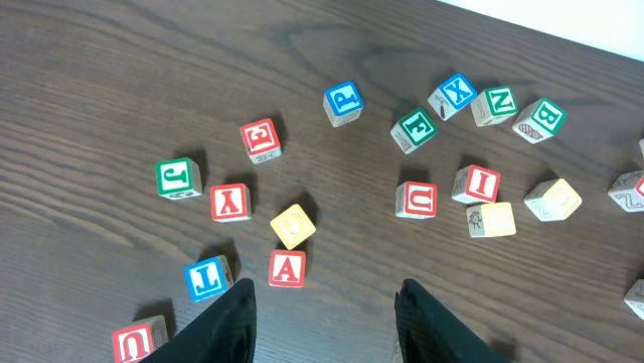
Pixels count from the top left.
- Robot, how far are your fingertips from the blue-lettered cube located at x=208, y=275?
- roughly 8.2in
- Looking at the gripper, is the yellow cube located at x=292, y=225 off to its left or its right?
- left
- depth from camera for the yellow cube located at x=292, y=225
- roughly 11.3in
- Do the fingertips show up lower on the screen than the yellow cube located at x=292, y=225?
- yes
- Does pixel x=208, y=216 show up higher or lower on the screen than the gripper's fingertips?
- higher
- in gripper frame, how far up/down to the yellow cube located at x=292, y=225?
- down: 3.5in
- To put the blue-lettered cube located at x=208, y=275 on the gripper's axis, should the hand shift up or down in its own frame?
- down
